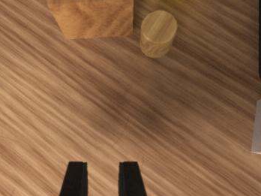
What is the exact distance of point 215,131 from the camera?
178mm

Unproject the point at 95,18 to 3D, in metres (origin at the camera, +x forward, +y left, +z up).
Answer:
(0.168, 0.024, 0.053)

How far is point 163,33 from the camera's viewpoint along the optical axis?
16.7 centimetres

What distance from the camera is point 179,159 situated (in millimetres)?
173

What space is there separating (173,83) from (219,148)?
0.056 metres

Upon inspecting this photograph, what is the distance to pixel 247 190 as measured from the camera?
16.9 centimetres

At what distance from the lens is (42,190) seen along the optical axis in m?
0.167

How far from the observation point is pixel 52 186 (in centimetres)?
16.8

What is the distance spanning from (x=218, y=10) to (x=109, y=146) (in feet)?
0.435

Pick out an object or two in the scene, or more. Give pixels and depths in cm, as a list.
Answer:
- cylinder (157, 33): 16.7 cm

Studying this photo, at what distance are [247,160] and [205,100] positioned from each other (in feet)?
0.163

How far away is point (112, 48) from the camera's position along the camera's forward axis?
19.2 centimetres

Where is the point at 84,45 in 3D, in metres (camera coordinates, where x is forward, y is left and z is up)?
(0.193, 0.037, 0.041)

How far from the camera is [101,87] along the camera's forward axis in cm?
18.5
